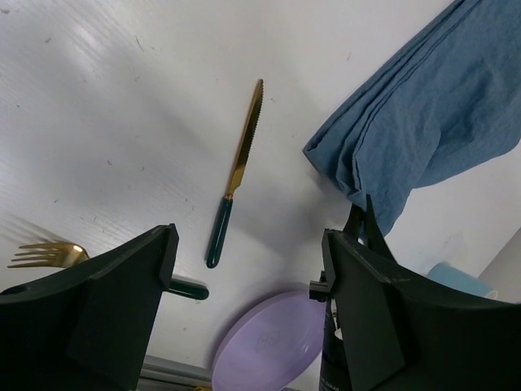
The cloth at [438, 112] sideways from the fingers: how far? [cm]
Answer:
Roughly 23.4 cm right for the cloth at [438, 112].
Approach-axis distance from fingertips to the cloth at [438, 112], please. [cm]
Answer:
26.7 cm more.
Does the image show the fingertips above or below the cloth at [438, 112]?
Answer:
The fingertips appear below the cloth at [438, 112] in the image.
